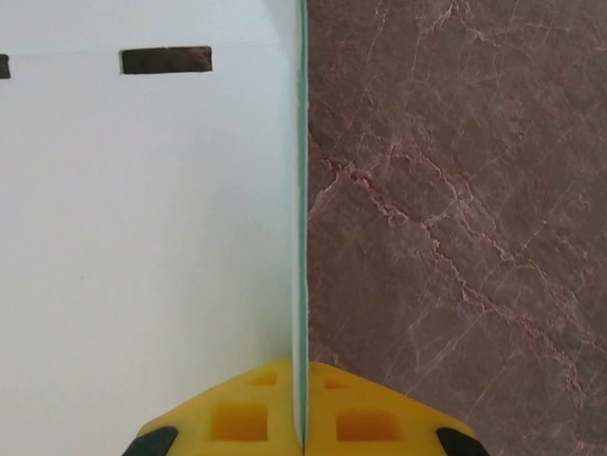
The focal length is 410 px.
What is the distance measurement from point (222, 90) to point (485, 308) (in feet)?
0.370

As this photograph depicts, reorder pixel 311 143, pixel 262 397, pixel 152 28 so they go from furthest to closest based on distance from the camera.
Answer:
pixel 311 143 > pixel 152 28 > pixel 262 397

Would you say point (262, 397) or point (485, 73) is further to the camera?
point (485, 73)

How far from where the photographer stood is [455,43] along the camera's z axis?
0.128m

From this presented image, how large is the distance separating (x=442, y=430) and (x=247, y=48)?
87 millimetres

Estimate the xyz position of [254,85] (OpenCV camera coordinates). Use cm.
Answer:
(-1.2, -3.4, 9.8)

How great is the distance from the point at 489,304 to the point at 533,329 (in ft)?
0.074

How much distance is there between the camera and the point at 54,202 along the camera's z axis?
0.097m

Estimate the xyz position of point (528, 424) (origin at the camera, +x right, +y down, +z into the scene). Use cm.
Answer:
(8.5, 7.5, 15.5)

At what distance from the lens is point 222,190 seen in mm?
101

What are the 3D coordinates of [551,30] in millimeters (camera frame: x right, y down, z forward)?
(82, -66, 135)

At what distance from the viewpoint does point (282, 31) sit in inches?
3.88

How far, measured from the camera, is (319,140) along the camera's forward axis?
0.123m

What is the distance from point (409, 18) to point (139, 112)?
0.084 m

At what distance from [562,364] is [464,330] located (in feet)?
0.152

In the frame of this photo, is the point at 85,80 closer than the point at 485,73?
Yes

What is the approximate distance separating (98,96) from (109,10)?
0.019 meters

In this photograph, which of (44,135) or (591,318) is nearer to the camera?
(44,135)

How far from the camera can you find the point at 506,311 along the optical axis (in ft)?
0.479

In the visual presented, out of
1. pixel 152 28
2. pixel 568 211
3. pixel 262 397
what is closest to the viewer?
pixel 262 397

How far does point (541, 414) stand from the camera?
0.156m

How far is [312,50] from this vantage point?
0.119m

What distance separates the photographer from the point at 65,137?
95 mm
